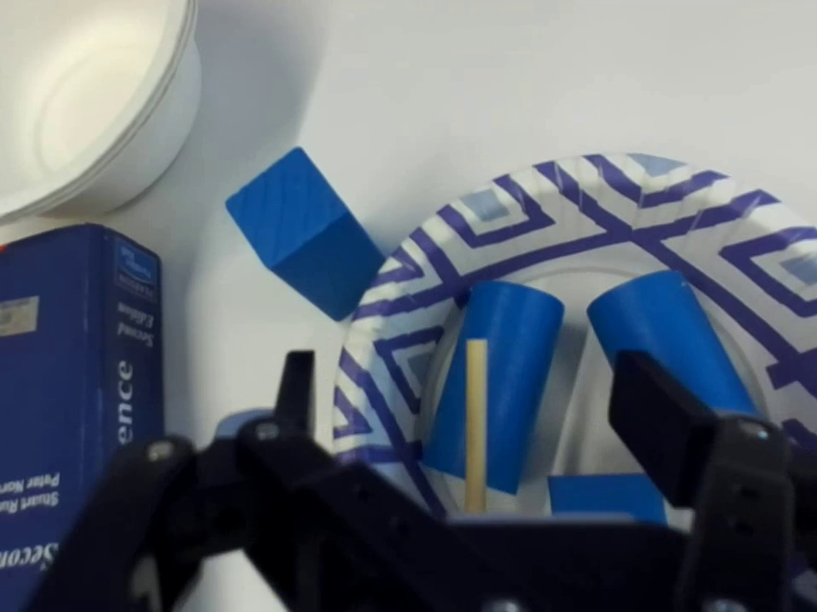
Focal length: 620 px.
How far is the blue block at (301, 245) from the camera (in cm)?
17.4
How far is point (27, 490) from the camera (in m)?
0.200
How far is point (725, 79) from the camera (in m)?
0.212
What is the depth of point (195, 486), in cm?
11.1
